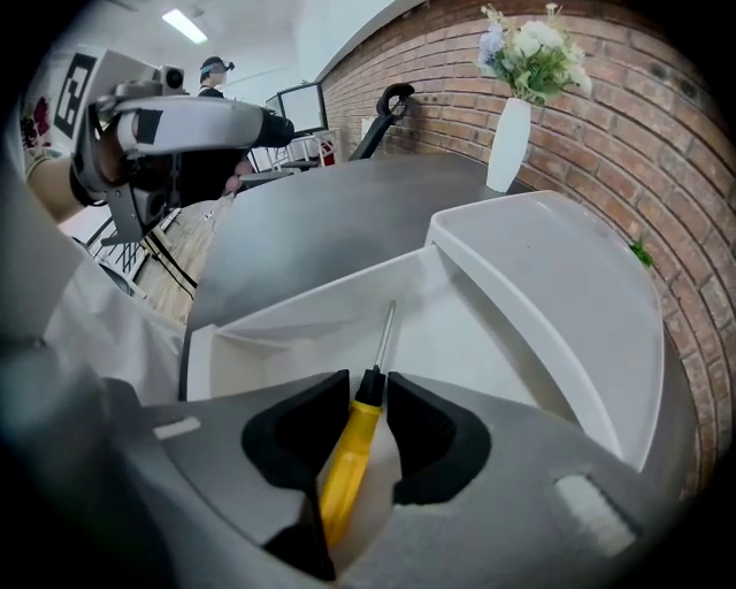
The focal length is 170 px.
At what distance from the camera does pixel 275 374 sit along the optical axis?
113 millimetres

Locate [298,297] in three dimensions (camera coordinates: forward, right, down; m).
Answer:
(0.093, -0.040, 0.004)

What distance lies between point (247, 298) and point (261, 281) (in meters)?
0.026

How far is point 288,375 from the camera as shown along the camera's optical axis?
112 mm

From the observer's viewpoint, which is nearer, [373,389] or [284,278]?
[373,389]

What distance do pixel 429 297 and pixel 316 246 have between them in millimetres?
154

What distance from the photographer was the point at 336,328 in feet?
0.417

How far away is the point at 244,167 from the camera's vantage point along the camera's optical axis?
0.114 metres

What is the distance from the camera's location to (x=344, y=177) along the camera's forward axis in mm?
374

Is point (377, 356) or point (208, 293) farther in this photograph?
point (208, 293)

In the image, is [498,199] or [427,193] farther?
[427,193]

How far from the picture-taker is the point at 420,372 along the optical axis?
109 mm

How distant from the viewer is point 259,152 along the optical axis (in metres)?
2.122

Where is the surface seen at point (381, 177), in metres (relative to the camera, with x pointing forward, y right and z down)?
(0.360, 0.027, -0.262)

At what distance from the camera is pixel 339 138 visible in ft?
5.506

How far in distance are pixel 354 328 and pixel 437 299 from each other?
7.2 centimetres

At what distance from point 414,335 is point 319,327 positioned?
7.0 cm
